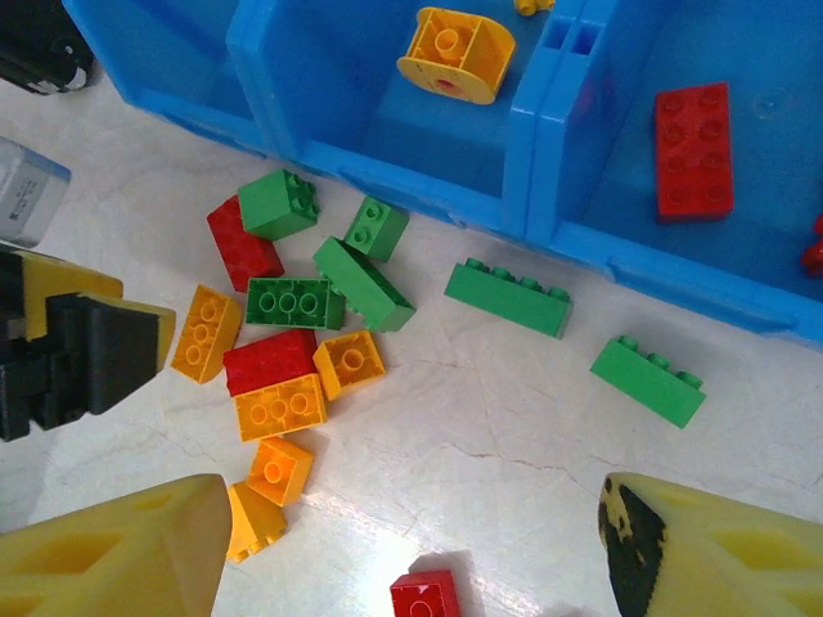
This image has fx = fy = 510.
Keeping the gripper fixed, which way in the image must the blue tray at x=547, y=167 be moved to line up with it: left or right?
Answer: left
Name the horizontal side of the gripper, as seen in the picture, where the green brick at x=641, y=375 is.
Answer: right
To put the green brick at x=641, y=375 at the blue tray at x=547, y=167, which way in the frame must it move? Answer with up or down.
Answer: up
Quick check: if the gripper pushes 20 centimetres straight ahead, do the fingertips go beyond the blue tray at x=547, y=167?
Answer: yes
